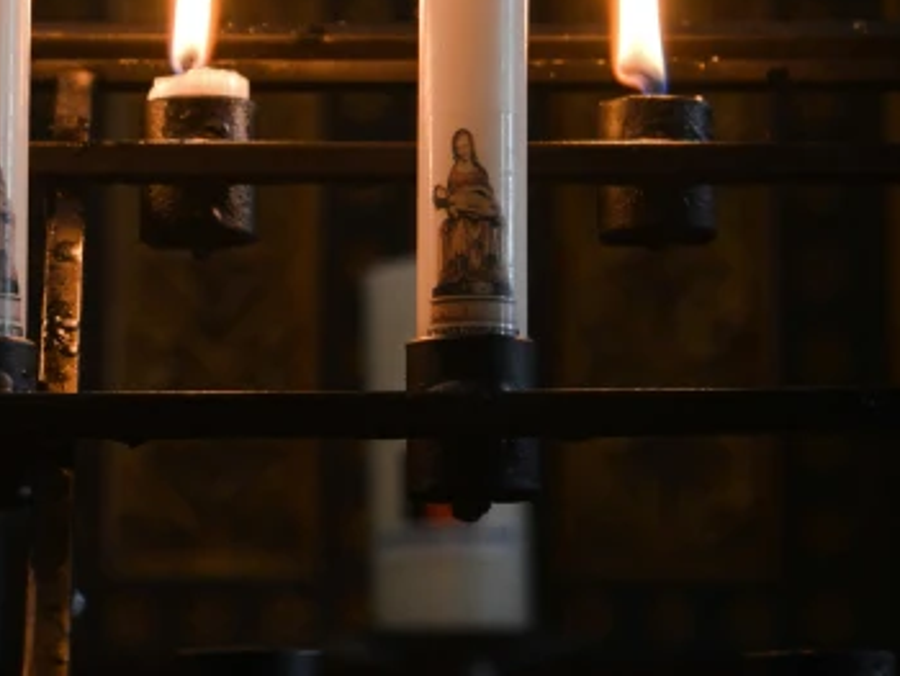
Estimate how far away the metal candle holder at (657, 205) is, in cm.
203.1
